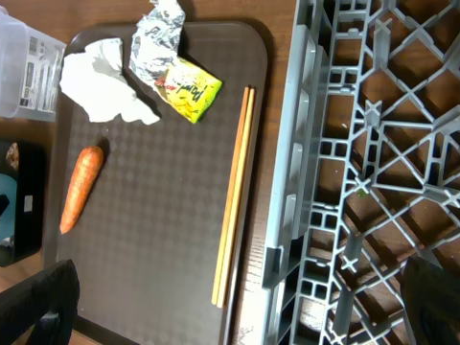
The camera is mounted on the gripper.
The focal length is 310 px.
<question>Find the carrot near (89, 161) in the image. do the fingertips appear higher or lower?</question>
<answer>lower</answer>
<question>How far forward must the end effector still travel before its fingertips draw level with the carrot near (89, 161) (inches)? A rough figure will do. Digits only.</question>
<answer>11</answer>
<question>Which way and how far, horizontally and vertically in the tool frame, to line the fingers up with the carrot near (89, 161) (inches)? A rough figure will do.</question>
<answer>left 8, down 3</answer>
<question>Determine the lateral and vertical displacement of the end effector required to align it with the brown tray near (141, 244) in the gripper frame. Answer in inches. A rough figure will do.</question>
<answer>left 5, down 7</answer>
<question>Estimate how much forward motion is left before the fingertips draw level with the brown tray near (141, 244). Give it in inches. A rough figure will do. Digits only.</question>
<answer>9</answer>
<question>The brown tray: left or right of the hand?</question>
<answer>left</answer>
